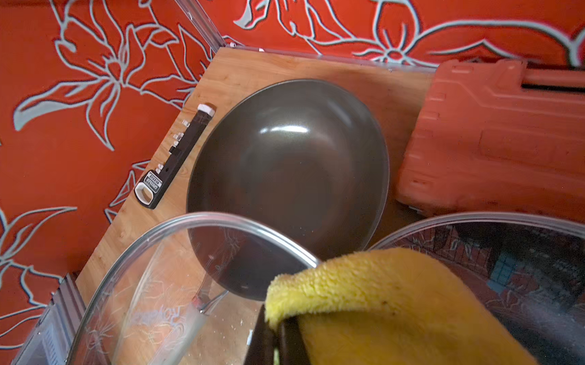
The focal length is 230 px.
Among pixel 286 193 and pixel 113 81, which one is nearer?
pixel 286 193

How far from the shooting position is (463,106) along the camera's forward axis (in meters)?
0.291

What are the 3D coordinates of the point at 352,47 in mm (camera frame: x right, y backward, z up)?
(115, -454, 244)

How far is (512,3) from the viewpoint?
0.289 m

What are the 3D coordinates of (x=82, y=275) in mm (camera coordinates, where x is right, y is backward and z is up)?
(-537, -539, -222)

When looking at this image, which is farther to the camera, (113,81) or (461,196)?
(113,81)

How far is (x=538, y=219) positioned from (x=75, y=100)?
75.9cm

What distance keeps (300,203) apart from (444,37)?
0.316m

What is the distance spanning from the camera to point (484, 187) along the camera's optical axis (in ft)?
0.837

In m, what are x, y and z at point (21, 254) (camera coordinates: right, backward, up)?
(-0.625, -0.478, -0.156)

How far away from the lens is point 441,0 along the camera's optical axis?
0.321m

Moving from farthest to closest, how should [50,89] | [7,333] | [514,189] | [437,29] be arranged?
[7,333] → [50,89] → [437,29] → [514,189]

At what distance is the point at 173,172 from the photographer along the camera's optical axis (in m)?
0.529

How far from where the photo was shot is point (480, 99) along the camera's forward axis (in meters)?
0.287

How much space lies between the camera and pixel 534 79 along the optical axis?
27.9 cm

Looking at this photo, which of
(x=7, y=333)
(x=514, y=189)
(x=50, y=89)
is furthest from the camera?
(x=7, y=333)

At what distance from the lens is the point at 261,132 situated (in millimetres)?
415

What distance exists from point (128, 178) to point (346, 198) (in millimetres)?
608

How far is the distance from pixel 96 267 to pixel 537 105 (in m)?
0.837

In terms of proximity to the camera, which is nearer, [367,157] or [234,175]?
[367,157]

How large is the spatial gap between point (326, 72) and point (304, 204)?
264 millimetres

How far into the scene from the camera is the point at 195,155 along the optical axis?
1.748 ft

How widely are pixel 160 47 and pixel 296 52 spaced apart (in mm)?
355
